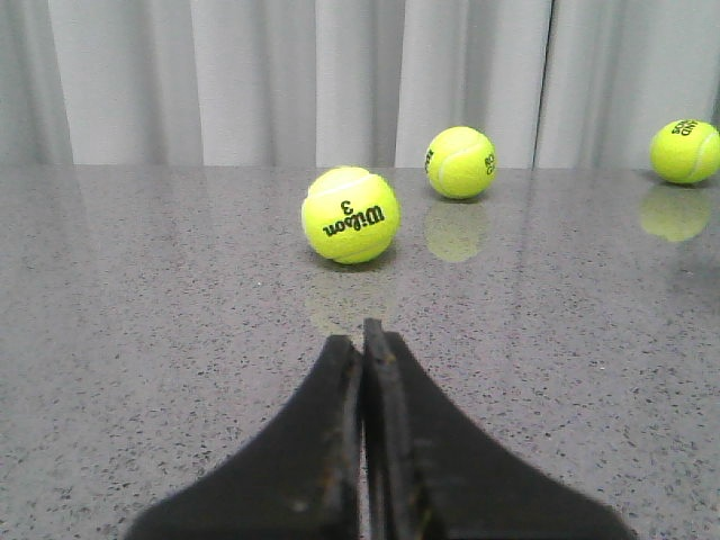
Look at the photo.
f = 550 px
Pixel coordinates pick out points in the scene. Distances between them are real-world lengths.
1. What distance is there between pixel (669, 389) and pixel (631, 243)?
approx. 0.198 meters
2. Can you tell how far pixel (107, 53) is from the camera?
approx. 0.637 meters
3. Tell me the distance between pixel (662, 119) and pixel (597, 485).
approx. 0.561 meters
4. Looking at this photo, what's the depth of pixel (669, 389)?
approx. 0.264 meters
